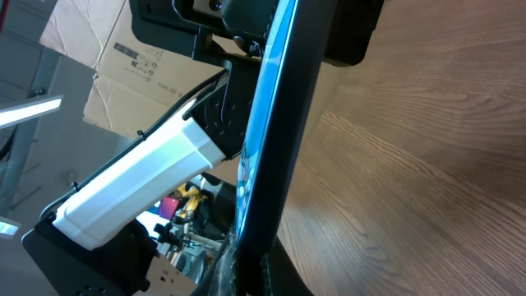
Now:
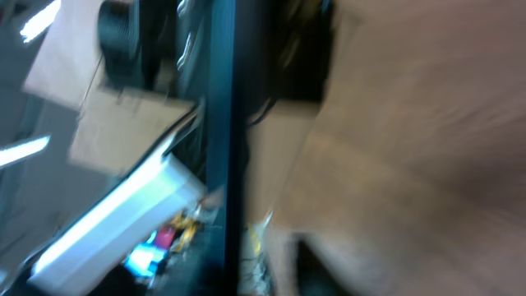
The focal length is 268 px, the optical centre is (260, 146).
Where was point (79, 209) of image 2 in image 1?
[89, 169]
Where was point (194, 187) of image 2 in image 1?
[216, 149]
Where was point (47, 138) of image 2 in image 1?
[61, 97]
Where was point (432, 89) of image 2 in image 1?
[464, 72]
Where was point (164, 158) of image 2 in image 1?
[186, 117]
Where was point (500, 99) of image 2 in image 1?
out of view
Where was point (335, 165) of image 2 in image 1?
[349, 145]
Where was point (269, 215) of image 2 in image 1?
hidden
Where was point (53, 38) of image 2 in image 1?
out of view
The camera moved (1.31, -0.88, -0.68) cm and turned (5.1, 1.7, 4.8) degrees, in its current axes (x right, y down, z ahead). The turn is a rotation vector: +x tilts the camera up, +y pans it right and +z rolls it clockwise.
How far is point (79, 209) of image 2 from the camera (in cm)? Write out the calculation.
In image 1: (89, 169)
Lens distortion: small
Corrected for the turn = (89, 169) rotated by (-5.1, -1.7, -4.8) degrees = (79, 209)
Shift in x = 79 - 79 = 0 px, too small to triangulate
Estimated depth ≈ 346.3 cm
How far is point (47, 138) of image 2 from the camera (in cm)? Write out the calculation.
In image 1: (61, 97)
Lens distortion: small
Corrected for the turn = (61, 97) rotated by (-5.1, -1.7, -4.8) degrees = (48, 138)
Shift in x = 48 - 47 = 1 px, too small to triangulate
Estimated depth ≈ 318.8 cm
